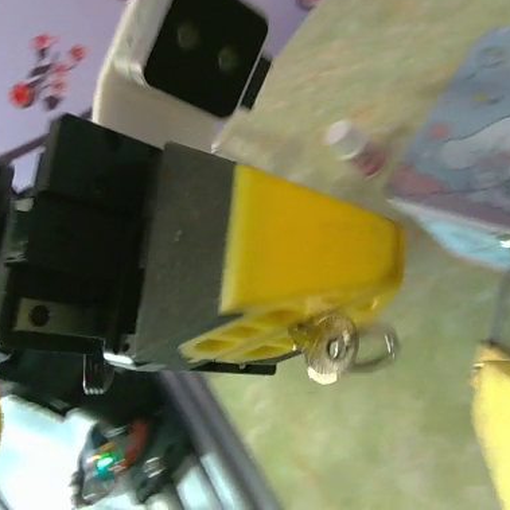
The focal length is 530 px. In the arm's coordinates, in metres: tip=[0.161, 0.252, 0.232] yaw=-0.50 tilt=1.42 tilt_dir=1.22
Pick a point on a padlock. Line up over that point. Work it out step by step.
Padlock: pixel (333, 346)
Going straight down, the gripper lands: below the picture
Gap right in the picture ≈ 0.005 m
Gap up in the picture ≈ 0.022 m
Picture right, in the arm's axes = (cos(yaw), sin(yaw)) = (cos(-0.50), sin(-0.50)) = (0.878, -0.479)
Picture up, in the arm's axes = (-sin(yaw), cos(yaw)) = (0.479, 0.878)
Move = gap right · picture right + gap up · picture up = 0.005 · (0.878, -0.479) + 0.022 · (0.479, 0.878) = (0.015, 0.017) m
New position = tip + move = (0.161, 0.252) + (0.015, 0.017) = (0.176, 0.269) m
Distance to move = √(0.015² + 0.017²) = 0.023 m
Lined up already (within 0.02 m)? 0.023 ≥ 0.02, so no
